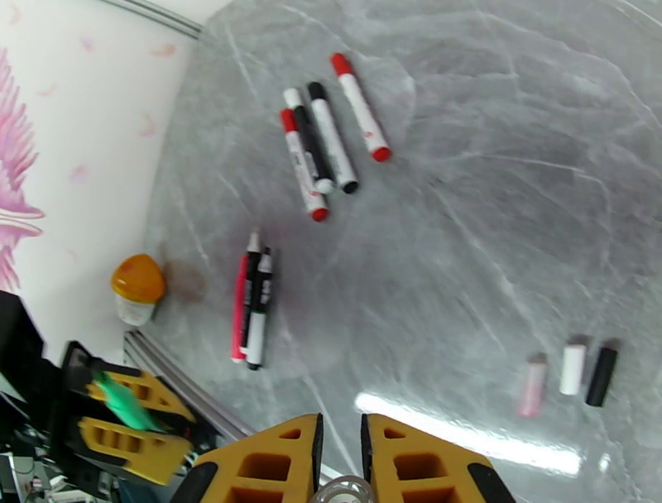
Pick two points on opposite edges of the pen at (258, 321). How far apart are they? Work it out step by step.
True size ≈ 13.2 cm
Endpoints: (252, 369), (268, 247)
Apparent size = √((268 - 252)² + (369 - 247)²) = 123 px
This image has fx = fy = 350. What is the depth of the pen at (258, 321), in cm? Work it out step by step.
Depth = focal length × true size / apparent size = 350 × 13.2 / 123 = 37.6 cm
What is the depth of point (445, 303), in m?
0.25
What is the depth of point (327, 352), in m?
0.31
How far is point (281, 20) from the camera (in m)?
0.43
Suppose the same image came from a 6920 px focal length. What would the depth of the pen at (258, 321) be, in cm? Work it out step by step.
Depth = focal length × true size / apparent size = 6920 × 13.2 / 123 = 742.6 cm
